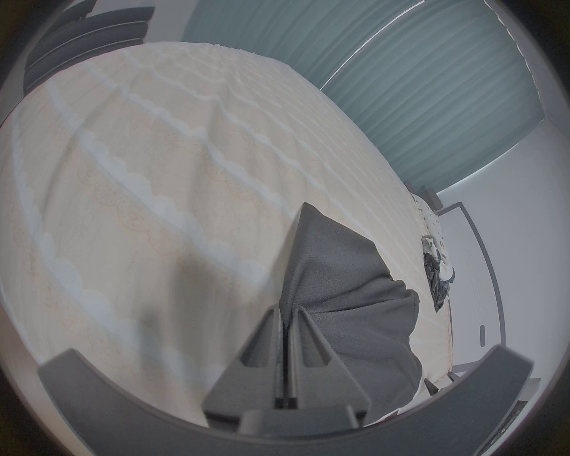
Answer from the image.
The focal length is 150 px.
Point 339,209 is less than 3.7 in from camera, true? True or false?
False
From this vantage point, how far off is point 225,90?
About 7.3 in
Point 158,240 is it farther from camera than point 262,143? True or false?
False
